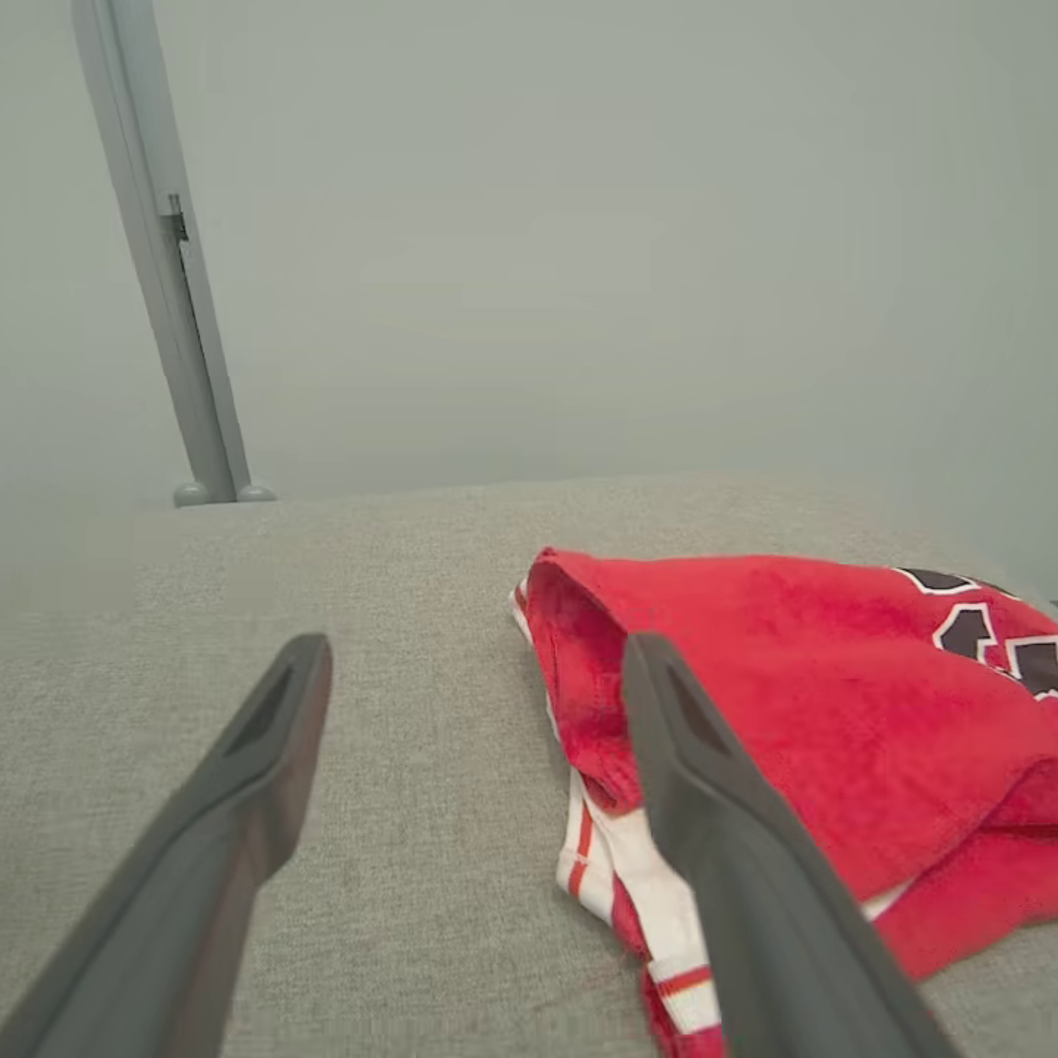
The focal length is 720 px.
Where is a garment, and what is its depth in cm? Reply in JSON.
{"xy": [1001, 803], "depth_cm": 21.0}
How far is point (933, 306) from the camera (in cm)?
68.2
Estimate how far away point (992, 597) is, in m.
0.275
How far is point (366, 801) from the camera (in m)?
0.235
